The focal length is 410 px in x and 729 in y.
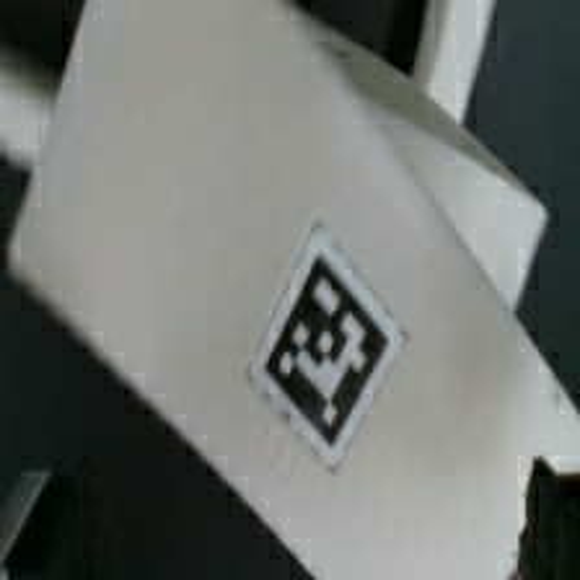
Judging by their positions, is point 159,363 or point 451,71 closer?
point 159,363

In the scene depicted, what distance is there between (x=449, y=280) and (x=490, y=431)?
24mm

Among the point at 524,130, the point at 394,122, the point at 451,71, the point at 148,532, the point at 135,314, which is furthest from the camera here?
the point at 148,532

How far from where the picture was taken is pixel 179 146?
0.080 meters

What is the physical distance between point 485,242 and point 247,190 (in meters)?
0.075

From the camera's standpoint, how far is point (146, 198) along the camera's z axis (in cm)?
8.2

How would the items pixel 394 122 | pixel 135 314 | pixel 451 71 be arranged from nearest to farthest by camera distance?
pixel 135 314, pixel 394 122, pixel 451 71

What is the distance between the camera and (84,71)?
77 millimetres

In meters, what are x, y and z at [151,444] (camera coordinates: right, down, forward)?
(-0.101, 0.063, 0.289)

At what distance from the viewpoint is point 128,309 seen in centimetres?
8.6

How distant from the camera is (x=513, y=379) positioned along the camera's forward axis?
0.299 ft

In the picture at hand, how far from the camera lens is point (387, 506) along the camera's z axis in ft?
0.317

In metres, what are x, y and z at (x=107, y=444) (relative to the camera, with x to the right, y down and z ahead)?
(-0.130, 0.062, 0.287)

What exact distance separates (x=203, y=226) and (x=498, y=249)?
0.284 ft

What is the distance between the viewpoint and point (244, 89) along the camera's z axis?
7.8 centimetres

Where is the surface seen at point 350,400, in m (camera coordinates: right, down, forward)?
(0.013, 0.014, 0.091)

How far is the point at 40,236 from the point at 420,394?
8.2 centimetres

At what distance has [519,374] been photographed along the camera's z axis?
0.299ft

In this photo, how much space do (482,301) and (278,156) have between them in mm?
47

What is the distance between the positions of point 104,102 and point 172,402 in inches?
1.48

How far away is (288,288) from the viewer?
86mm

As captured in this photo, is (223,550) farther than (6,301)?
Yes

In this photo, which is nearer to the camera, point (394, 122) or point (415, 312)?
point (415, 312)
